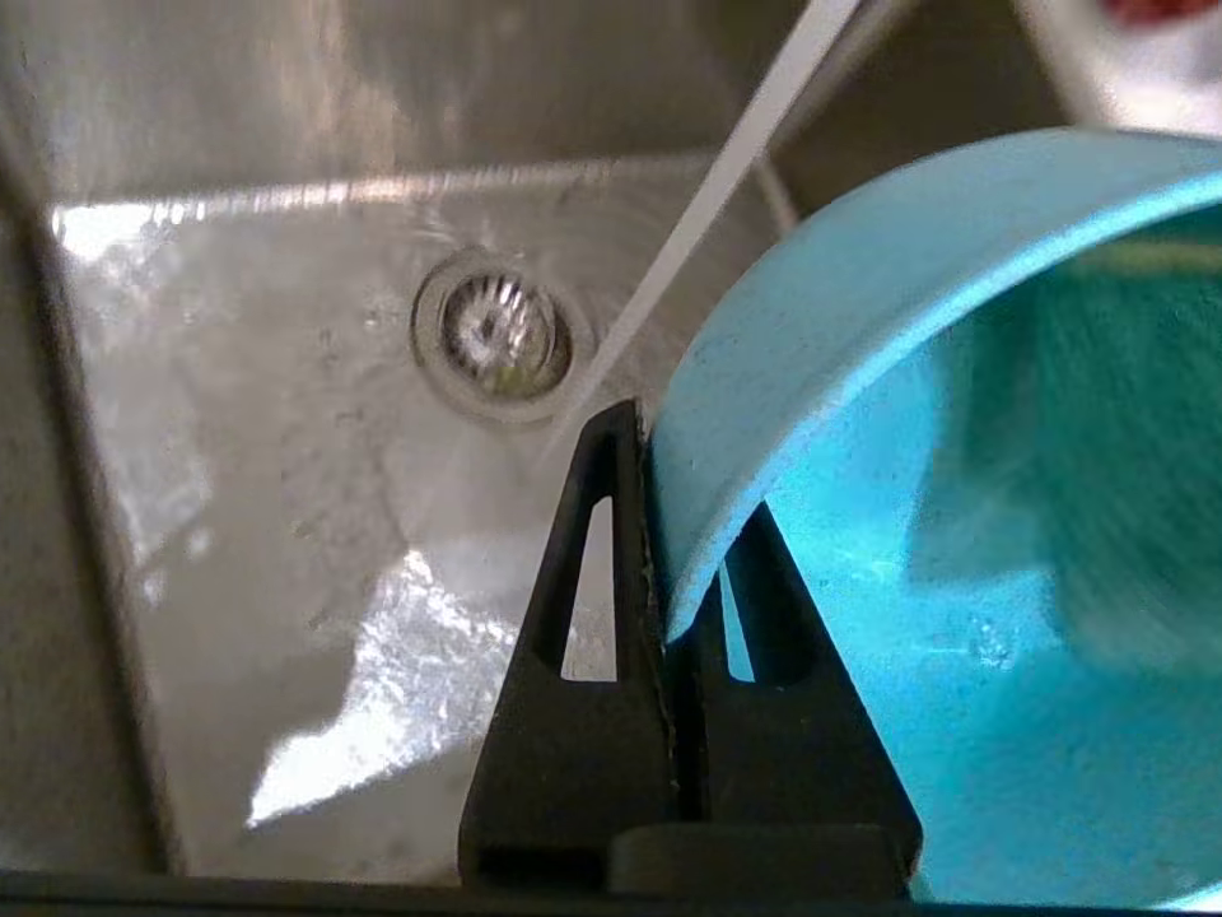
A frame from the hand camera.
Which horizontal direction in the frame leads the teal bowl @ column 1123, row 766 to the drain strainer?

left

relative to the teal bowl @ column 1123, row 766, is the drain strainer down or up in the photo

up

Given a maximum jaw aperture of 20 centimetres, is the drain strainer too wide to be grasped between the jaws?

nope

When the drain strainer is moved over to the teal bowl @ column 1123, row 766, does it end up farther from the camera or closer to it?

closer

